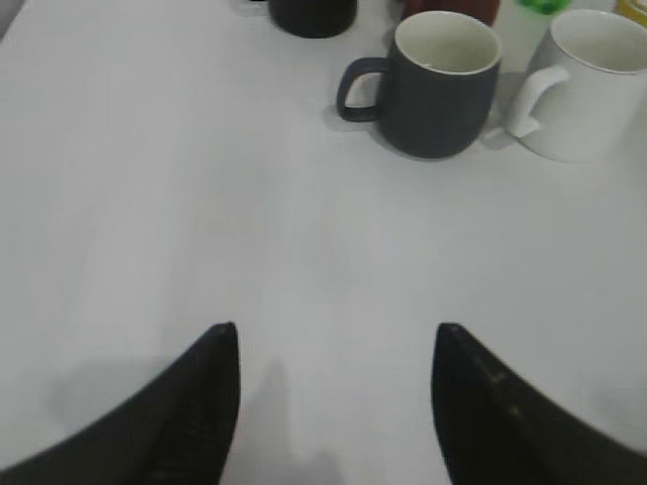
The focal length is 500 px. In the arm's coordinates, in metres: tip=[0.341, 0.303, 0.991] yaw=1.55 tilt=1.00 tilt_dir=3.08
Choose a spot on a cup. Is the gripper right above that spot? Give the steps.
Cup: at (573, 106)
Going straight down, the gripper lands at: (304, 480)
Gap right in the picture ≈ 0.187 m
Gap up in the picture ≈ 0.245 m
Picture right, in the arm's axes = (cos(yaw), sin(yaw)) = (cos(1.55), sin(1.55)) = (0.021, 1.000)
Picture up, in the arm's axes = (-sin(yaw), cos(yaw)) = (-1.000, 0.021)
Move = gap right * picture right + gap up * picture up = 0.187 * (0.021, 1.000) + 0.245 * (-1.000, 0.021) = (-0.241, 0.192) m
Target = tip + move = (0.341, 0.303) + (-0.241, 0.192) = (0.100, 0.495) m
Length of the move = sqrt((-0.241)^2 + 0.192^2) = 0.308 m
Lined up (within 0.02 m)? 0.308 >= 0.02, so no
